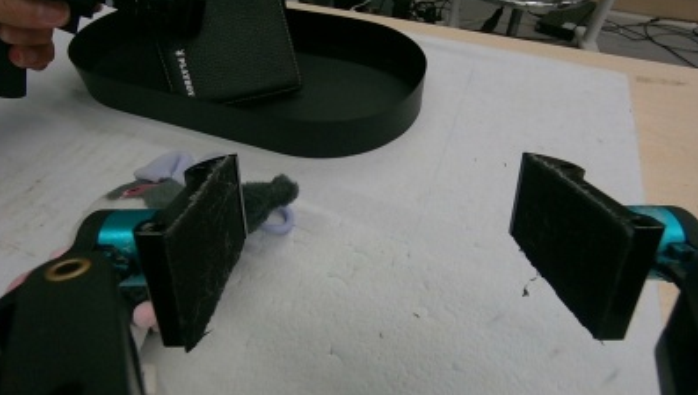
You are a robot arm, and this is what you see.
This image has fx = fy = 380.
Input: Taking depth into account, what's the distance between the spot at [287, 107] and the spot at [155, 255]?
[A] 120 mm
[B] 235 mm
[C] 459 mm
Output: B
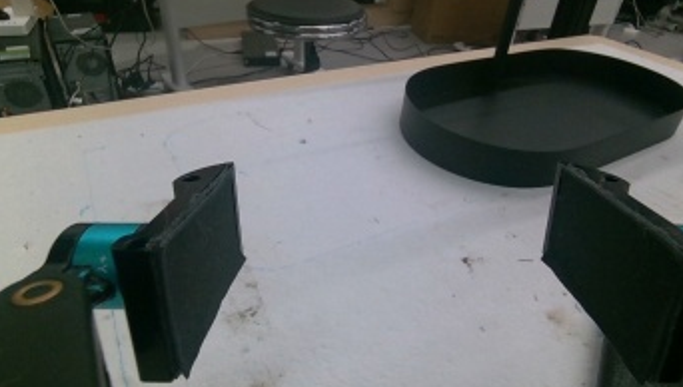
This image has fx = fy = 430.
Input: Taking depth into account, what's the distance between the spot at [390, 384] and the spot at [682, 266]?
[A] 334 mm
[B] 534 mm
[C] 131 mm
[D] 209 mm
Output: C
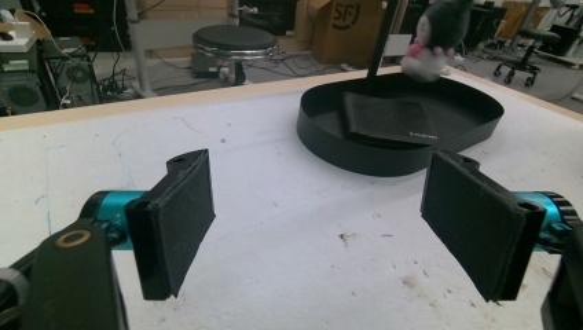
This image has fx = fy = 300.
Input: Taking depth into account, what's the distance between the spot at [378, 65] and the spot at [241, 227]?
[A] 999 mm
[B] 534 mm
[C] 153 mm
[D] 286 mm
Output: D
